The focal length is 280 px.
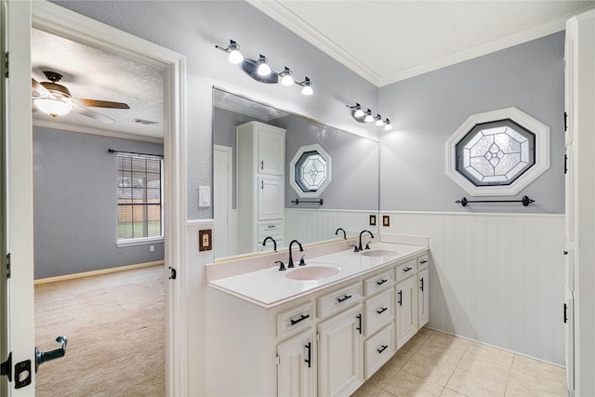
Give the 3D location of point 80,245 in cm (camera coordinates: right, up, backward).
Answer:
(-374, -82, -488)

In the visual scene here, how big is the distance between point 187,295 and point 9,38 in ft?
4.32

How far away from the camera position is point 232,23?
1.85m

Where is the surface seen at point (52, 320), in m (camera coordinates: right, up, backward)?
(-2.72, -1.35, -3.14)

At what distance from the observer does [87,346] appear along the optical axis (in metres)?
2.57

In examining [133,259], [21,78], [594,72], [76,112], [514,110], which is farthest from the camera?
[133,259]

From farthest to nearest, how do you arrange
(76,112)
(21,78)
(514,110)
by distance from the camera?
(76,112)
(514,110)
(21,78)

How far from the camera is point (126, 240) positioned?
547 cm

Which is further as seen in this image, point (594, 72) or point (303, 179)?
point (303, 179)

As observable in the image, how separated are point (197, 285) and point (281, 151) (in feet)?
3.88

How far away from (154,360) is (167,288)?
1.20 meters

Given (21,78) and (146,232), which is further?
(146,232)

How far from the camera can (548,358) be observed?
2.29m

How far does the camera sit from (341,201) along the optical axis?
2.83m

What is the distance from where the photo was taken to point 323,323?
5.16ft

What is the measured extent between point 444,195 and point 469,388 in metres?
1.60

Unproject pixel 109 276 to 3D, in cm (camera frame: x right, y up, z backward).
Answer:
(-330, -137, -497)

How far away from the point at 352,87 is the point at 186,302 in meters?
2.47

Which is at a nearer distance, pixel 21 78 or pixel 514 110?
pixel 21 78

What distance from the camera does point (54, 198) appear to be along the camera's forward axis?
4.63 meters

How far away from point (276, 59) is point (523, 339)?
10.1ft

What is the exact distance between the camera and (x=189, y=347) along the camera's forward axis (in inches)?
63.7

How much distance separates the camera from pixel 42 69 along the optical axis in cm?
271
